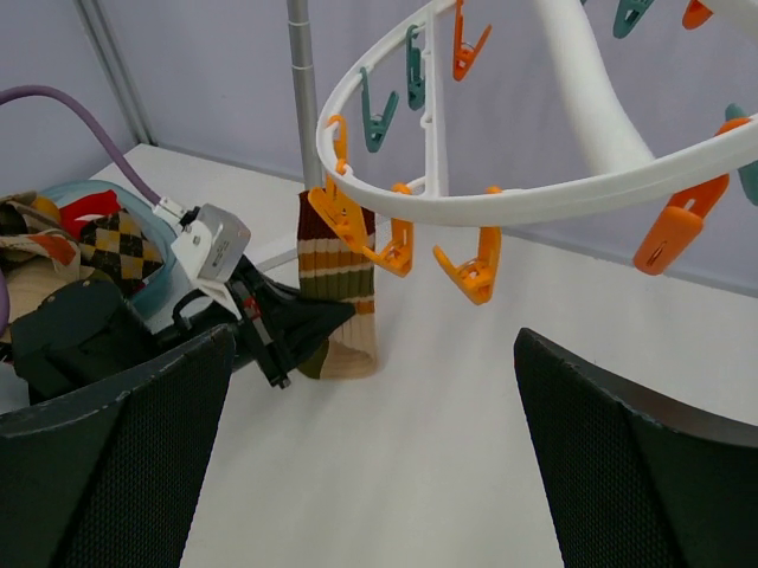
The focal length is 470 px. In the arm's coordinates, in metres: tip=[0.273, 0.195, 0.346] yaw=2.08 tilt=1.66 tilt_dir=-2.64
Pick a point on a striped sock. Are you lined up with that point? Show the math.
Striped sock: at (335, 272)
Going straight down, the gripper lands: below the picture
Error right in the picture ≈ -0.042 m
Error up in the picture ≈ 0.198 m
Picture right, in the arm's axes = (cos(yaw), sin(yaw)) = (cos(2.08), sin(2.08)) = (-0.487, 0.873)
Picture up, in the arm's axes = (-sin(yaw), cos(yaw)) = (-0.873, -0.487)
Move = error right * picture right + error up * picture up = -0.042 * (-0.487, 0.873) + 0.198 * (-0.873, -0.487) = (-0.152, -0.133) m
Goal = tip + move = (0.273, 0.195) + (-0.152, -0.133) = (0.121, 0.062) m
Distance to move = sqrt((-0.152)^2 + (-0.133)^2) = 0.202 m
Lined up (within 0.02 m)? 0.202 >= 0.02, so no
